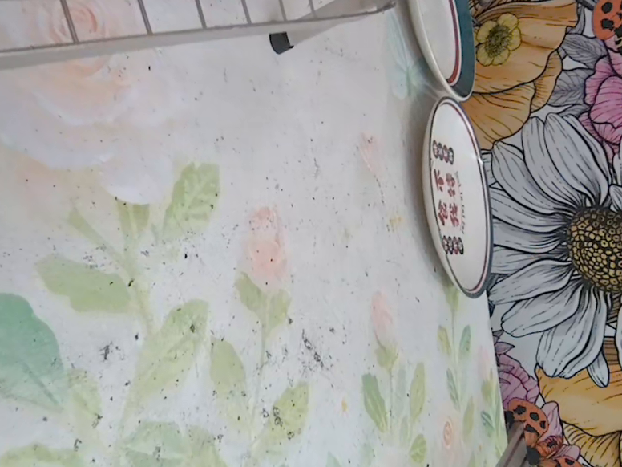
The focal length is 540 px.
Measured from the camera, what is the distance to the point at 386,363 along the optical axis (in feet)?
1.458

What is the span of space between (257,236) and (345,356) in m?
0.121

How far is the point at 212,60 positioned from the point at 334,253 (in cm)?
15.6

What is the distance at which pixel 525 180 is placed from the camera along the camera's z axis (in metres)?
0.767

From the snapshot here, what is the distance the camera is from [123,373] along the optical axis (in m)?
0.225

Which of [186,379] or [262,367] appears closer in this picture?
[186,379]

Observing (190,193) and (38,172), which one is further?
(190,193)

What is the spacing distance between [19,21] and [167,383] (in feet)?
0.514

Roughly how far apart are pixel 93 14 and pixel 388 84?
33.2 cm

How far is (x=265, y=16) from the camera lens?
0.351 m

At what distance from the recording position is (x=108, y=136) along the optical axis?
0.233 m

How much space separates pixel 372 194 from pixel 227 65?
18.7 cm

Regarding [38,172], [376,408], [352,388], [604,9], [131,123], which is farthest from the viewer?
[604,9]

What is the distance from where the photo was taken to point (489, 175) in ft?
2.587

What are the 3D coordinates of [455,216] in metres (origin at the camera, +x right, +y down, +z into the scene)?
(0.158, -0.018, 0.627)

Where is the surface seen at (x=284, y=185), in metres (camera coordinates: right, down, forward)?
(-0.020, -0.029, 0.347)

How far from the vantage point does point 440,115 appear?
23.36 inches

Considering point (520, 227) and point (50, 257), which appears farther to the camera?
point (520, 227)

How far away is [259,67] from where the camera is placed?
0.338 meters

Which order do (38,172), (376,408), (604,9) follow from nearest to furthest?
(38,172) < (376,408) < (604,9)

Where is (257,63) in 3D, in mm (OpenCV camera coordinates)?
(-36, -100, 339)

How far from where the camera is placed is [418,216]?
0.540 meters

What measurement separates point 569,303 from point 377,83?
431mm
